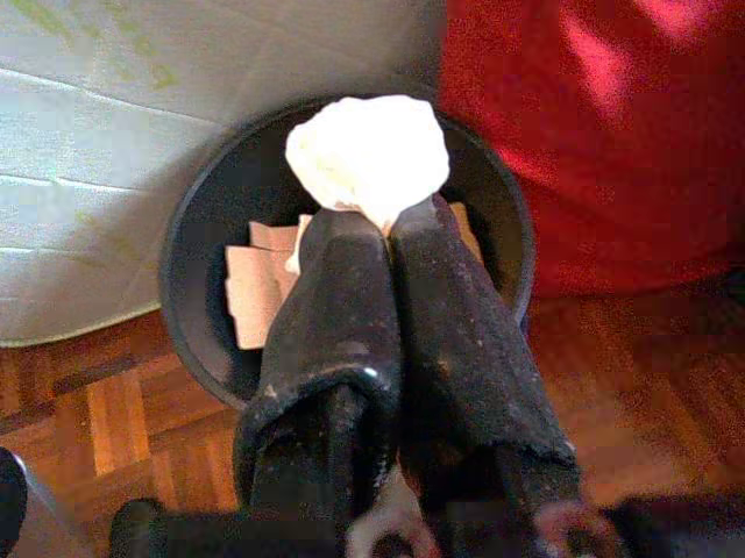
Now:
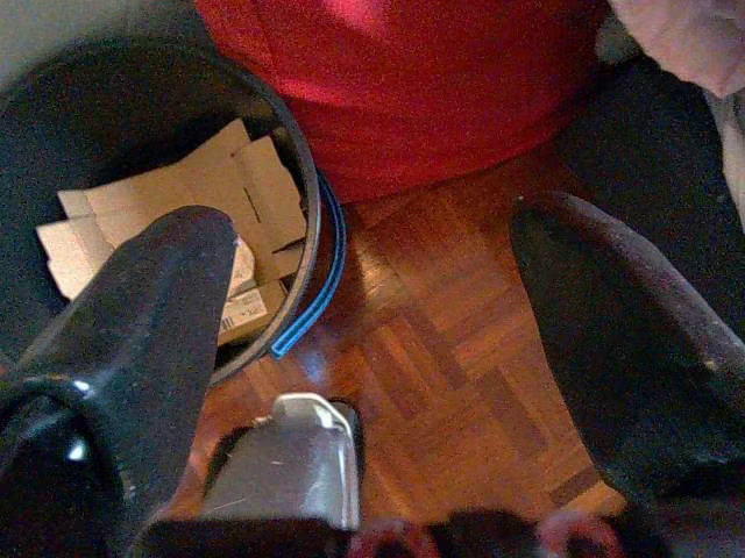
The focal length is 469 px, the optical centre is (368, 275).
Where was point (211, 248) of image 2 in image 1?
on the gripper
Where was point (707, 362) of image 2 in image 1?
on the gripper
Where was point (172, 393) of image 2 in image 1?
on the gripper
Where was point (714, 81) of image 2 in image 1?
out of view
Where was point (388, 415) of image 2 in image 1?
hidden
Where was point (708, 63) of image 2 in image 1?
out of view
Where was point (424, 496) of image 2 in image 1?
out of view
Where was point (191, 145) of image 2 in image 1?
hidden
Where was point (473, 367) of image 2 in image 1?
hidden
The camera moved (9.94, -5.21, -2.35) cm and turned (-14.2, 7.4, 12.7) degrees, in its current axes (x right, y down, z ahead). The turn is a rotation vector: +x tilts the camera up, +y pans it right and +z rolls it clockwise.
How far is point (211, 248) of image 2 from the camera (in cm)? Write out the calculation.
Same point in image 1: it moves with the camera, so can't triangulate
Estimated depth ≈ 8.5 cm
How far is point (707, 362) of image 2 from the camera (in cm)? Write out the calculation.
Same point in image 1: it moves with the camera, so can't triangulate
Estimated depth ≈ 5.5 cm
